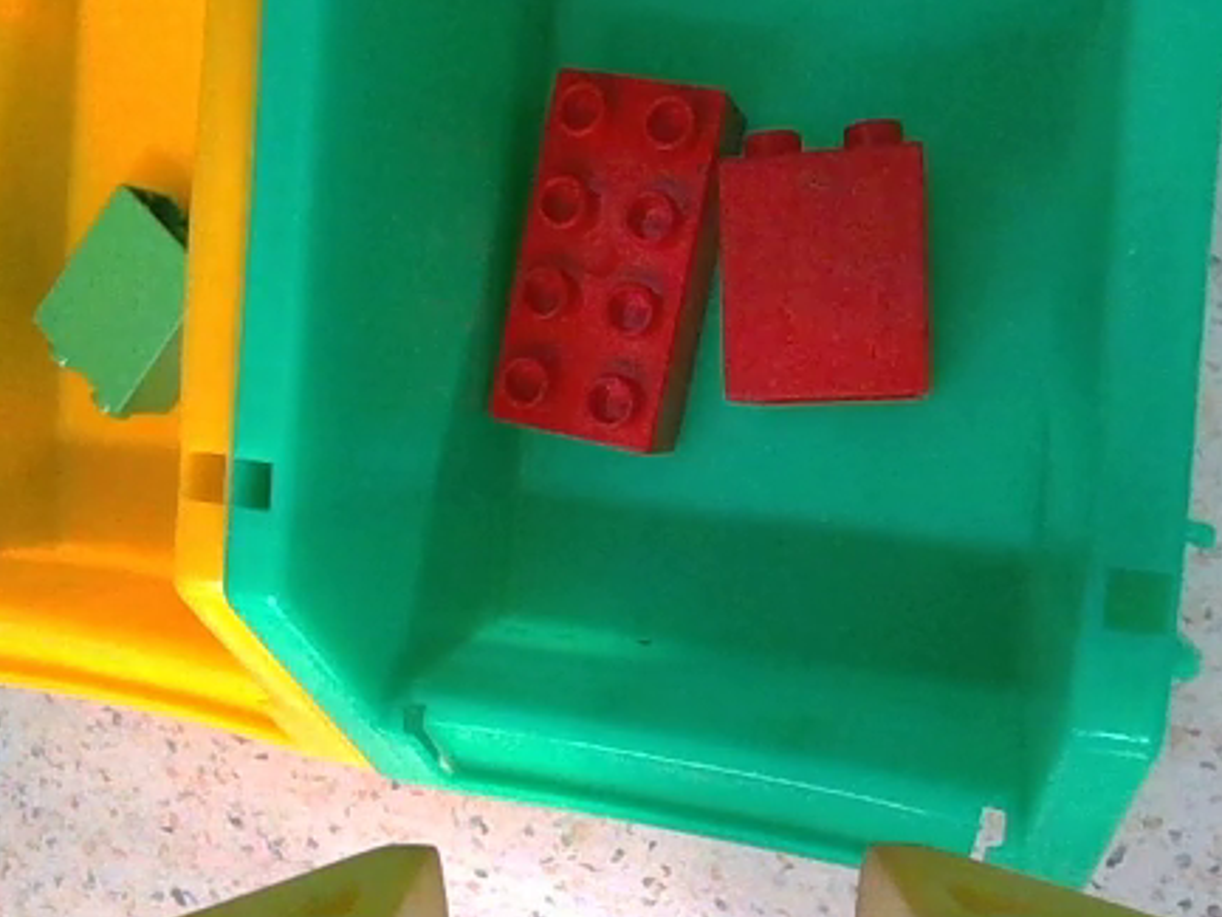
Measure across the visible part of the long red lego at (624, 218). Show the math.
Physical size ~ 6.3 cm
Edges: (581, 436), (652, 82)
Size in pixels = sqrt((652 - 581)**2 + (436 - 82)**2) = 361 px
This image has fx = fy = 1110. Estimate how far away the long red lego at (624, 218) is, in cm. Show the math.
Distance from the camera = focal length * physical size / size in pixels = 1110 * 6.3 / 361 = 19.4 cm
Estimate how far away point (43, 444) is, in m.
0.257
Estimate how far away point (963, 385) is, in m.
0.196
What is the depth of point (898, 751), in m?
0.171
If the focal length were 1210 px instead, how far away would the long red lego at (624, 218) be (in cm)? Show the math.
Distance from the camera = focal length * physical size / size in pixels = 1210 * 6.3 / 361 = 21.1 cm
